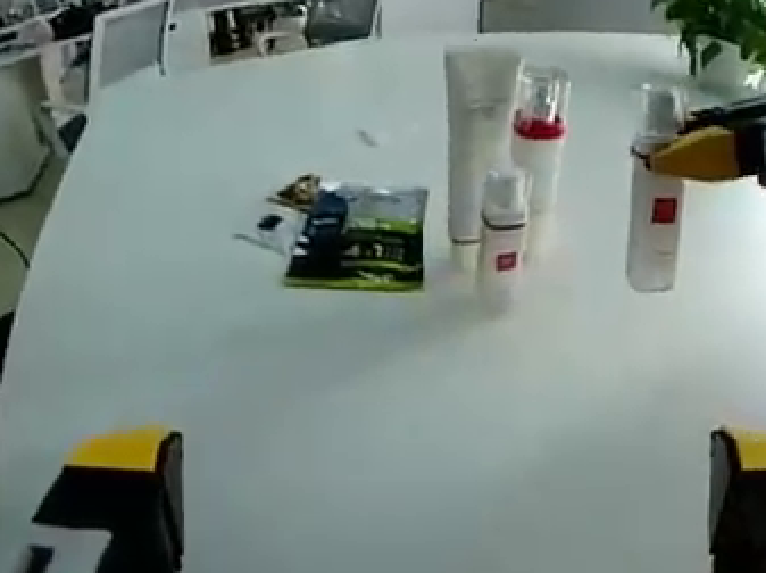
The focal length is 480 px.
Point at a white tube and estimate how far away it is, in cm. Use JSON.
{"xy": [483, 73], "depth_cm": 32.0}
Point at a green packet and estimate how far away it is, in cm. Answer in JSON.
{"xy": [362, 242], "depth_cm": 43.1}
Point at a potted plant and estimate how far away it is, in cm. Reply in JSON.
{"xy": [721, 14], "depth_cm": 86.7}
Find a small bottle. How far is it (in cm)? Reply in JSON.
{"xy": [655, 214], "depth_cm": 25.3}
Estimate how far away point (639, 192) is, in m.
0.253
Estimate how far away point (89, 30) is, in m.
1.701
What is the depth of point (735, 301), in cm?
38.1
